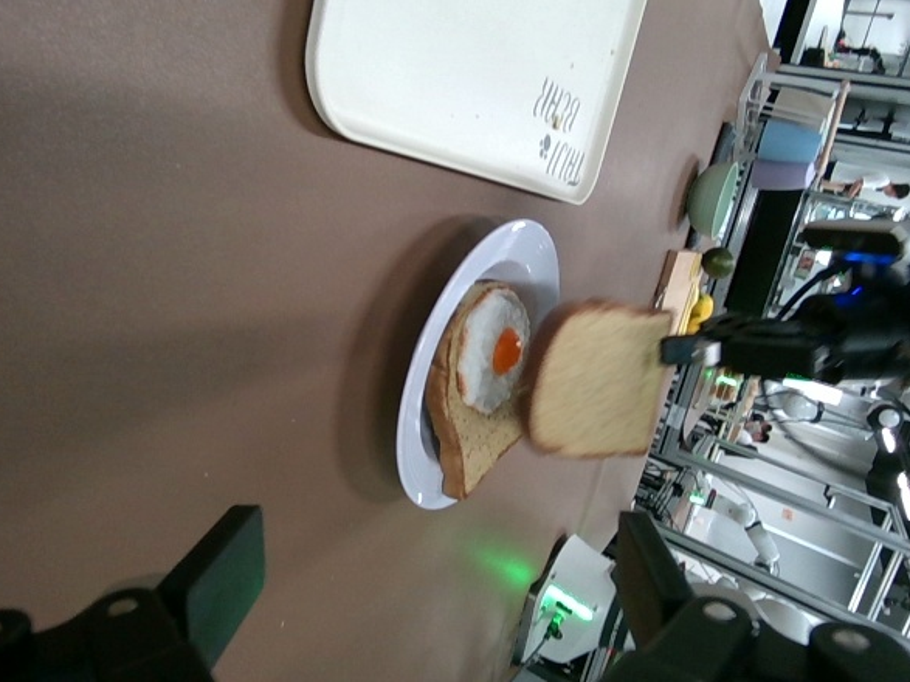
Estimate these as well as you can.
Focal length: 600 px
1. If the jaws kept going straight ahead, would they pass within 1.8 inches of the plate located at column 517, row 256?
no
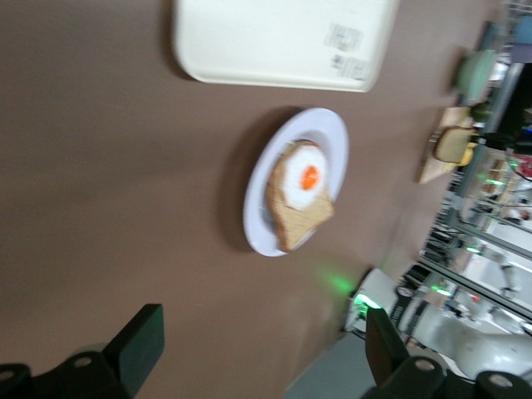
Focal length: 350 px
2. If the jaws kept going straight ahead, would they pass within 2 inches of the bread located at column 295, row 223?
yes
